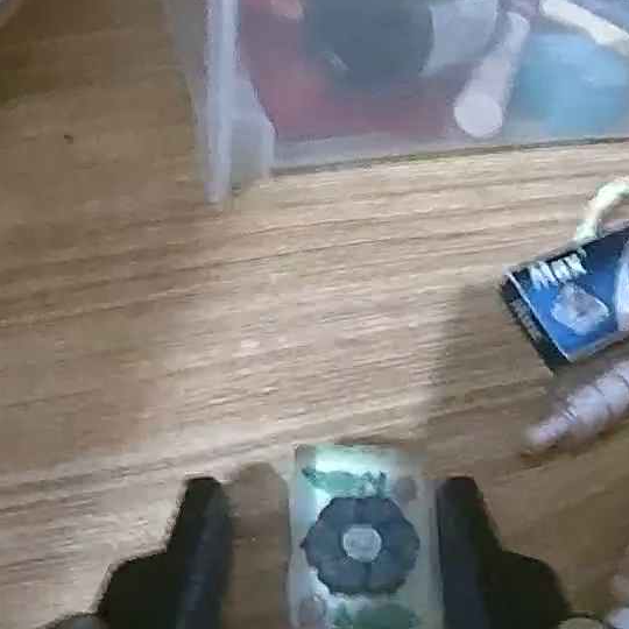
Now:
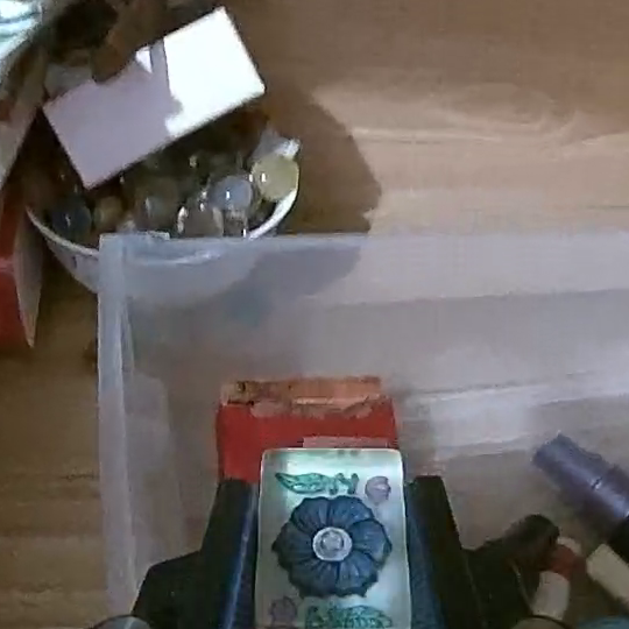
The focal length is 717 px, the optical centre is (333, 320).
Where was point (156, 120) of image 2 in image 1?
out of view
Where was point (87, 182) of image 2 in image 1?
out of view
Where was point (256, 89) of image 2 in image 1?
out of view
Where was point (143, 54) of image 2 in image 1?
out of view
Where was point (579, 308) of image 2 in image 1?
out of view
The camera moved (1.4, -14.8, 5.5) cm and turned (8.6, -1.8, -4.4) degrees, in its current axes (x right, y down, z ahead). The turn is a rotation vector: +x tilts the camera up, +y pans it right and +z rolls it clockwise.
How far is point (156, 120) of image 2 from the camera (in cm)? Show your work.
Same point in image 1: out of view, so can't triangulate
Estimated depth: about 23.5 cm
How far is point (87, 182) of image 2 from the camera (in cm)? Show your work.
Same point in image 1: out of view, so can't triangulate
Estimated depth: about 23.7 cm
